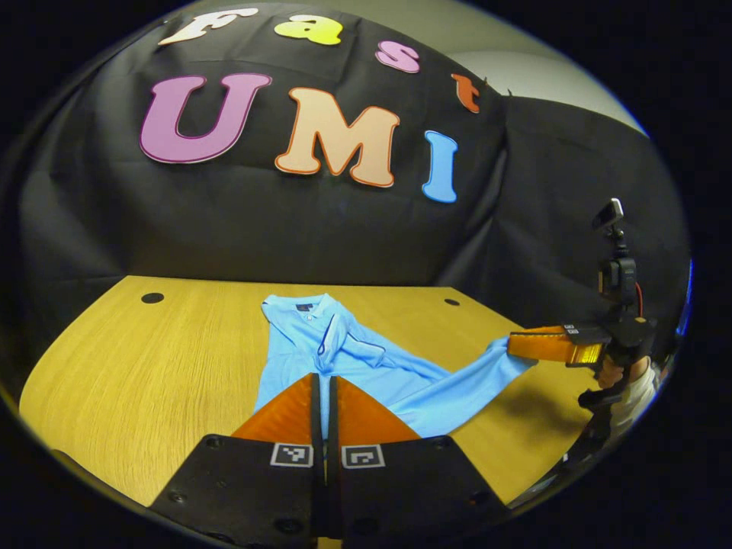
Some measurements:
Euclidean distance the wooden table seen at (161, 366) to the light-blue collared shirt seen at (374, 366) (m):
0.315
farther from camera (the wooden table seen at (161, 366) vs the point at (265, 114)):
point at (265, 114)
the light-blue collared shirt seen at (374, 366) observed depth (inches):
13.5
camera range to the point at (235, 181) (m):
0.465
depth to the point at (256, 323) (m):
0.407
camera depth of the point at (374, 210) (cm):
65.4
